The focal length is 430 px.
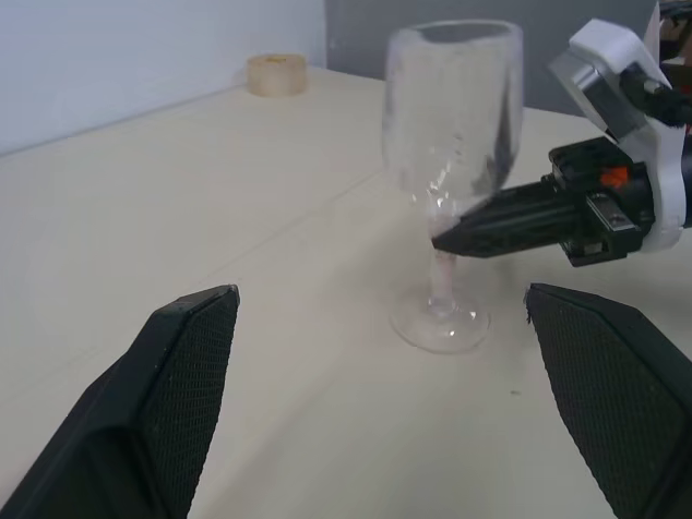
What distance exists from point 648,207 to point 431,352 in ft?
0.44

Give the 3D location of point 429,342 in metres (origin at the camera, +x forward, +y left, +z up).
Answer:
(0.259, -0.050, -0.051)

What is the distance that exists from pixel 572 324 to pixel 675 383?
0.076 feet

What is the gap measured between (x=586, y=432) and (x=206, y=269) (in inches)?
11.41

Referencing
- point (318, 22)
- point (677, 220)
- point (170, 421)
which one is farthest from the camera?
point (318, 22)

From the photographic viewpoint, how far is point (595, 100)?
0.583ft

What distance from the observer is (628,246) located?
0.645ft

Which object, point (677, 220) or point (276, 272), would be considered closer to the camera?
point (677, 220)

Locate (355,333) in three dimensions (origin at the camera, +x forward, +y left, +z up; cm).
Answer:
(27.1, -0.6, -4.7)

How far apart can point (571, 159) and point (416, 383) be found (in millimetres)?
144

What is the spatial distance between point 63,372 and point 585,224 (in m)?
0.29

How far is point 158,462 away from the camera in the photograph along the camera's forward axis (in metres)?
0.06

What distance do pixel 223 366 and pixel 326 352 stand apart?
17.3 centimetres

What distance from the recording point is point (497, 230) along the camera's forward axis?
0.21 meters

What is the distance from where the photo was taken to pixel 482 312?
0.28 metres

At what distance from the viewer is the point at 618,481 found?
69 mm

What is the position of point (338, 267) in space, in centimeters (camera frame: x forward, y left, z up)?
(32.5, 0.6, -0.6)

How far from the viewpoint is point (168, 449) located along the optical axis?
2.54 inches

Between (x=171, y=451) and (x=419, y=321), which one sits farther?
(x=419, y=321)

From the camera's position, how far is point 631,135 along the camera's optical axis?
0.643ft

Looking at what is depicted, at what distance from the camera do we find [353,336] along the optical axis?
270mm

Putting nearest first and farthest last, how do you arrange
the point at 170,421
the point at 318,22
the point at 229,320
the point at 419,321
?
the point at 170,421 < the point at 229,320 < the point at 419,321 < the point at 318,22

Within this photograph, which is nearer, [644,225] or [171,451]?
[171,451]
